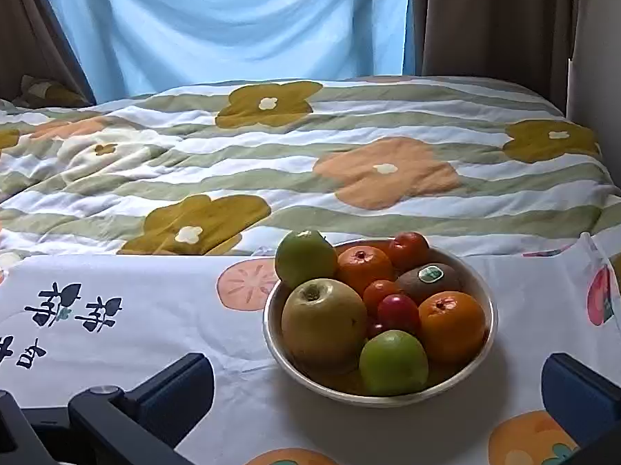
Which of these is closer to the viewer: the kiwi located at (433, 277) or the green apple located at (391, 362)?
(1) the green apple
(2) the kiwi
1
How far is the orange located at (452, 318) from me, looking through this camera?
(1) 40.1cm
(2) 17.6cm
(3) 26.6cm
1
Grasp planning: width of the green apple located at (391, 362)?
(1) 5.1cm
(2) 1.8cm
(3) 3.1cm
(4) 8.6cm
1
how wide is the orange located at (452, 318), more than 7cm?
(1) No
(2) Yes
1
